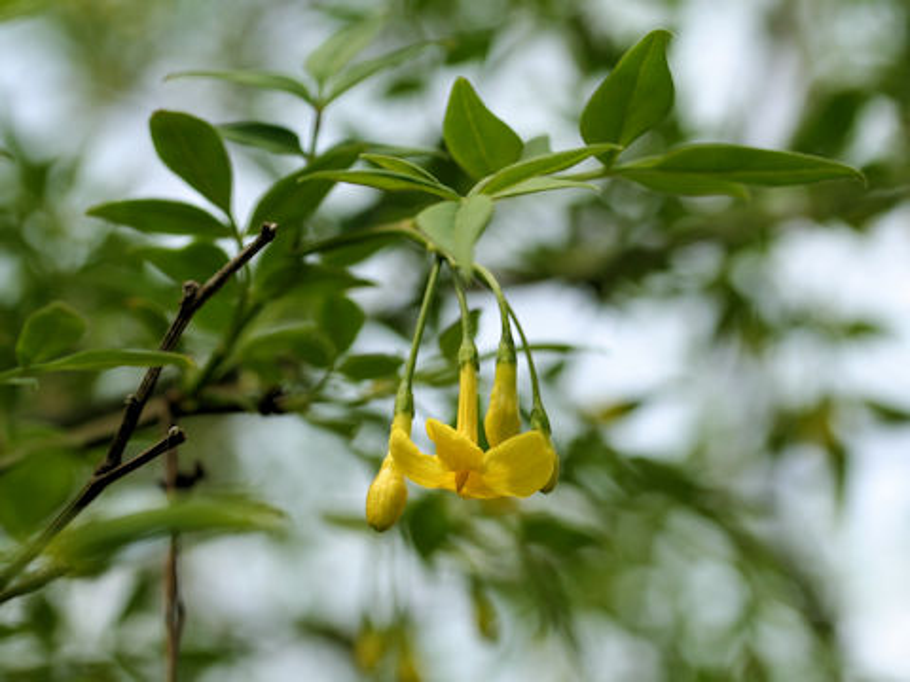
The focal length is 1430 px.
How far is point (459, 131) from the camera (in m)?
0.13
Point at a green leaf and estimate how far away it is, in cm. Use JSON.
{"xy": [730, 169], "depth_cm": 13.2}
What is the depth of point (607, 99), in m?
0.13
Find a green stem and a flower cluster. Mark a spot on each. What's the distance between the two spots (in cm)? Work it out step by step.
Green stem: at (416, 343), depth ≈ 13.1 cm
Flower cluster: at (465, 446), depth ≈ 12.7 cm
Offset in the image plane ≈ 1.0 cm
Depth offset = 13.1 - 12.7 = 0.4 cm
Distance = √(offset in the image plane² + depth offset²) = √(1.0² + 0.4²) = 1.1 cm
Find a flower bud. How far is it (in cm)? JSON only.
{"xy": [387, 485], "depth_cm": 13.1}
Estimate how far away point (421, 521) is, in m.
0.18
